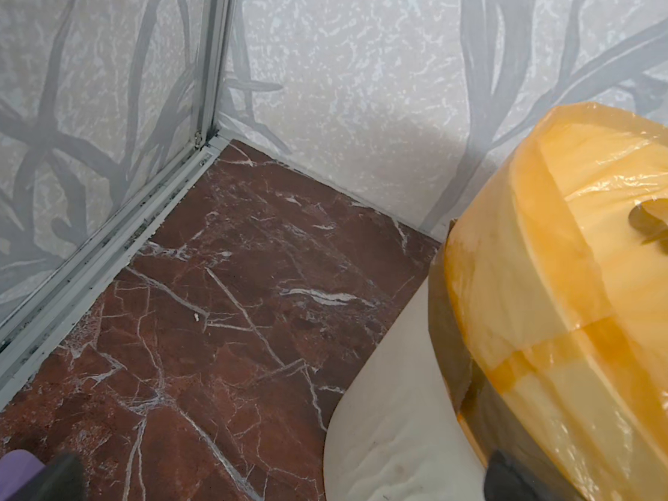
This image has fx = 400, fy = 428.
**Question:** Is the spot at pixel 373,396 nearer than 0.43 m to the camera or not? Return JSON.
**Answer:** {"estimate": true}

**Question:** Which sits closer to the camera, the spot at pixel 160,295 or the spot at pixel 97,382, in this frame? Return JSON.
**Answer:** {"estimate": "spot at pixel 97,382"}

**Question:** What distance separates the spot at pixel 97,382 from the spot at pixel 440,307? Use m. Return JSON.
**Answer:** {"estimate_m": 0.312}

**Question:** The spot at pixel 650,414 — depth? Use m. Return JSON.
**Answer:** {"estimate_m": 0.131}

